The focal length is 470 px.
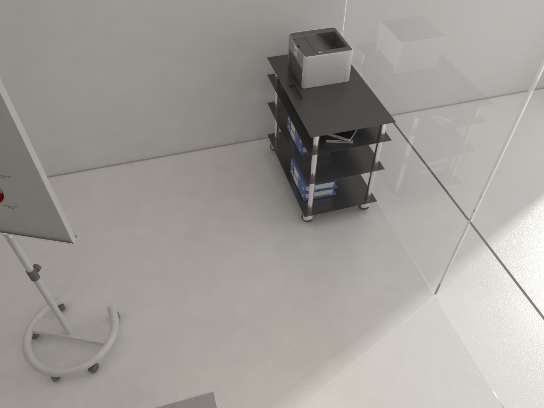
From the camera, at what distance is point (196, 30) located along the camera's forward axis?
3328 millimetres

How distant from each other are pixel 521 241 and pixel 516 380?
2.57ft

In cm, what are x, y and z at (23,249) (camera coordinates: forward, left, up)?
(333, 176, -32)

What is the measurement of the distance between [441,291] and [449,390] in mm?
598

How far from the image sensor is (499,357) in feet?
8.29

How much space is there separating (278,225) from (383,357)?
120 centimetres

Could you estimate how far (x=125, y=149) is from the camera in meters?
3.87

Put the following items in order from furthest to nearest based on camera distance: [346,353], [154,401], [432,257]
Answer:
[432,257] > [346,353] > [154,401]

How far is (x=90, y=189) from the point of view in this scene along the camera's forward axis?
3745mm

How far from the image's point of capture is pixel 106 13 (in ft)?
10.1

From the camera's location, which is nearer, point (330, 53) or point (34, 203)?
point (34, 203)

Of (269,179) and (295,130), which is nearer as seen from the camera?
(295,130)

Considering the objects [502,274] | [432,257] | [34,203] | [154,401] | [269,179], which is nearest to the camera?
[34,203]

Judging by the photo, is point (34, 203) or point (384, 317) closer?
point (34, 203)

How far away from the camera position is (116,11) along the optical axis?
3.09 metres

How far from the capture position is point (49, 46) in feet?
10.2

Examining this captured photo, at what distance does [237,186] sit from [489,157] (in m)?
2.00

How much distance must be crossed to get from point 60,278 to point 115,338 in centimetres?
70

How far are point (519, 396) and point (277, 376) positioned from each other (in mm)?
1278

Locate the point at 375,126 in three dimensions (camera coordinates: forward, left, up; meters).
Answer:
(3.16, -0.70, 0.52)

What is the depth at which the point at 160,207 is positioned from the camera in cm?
361

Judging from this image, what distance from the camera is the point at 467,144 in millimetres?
2427

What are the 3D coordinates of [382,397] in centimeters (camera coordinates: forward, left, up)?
(263, -62, -108)
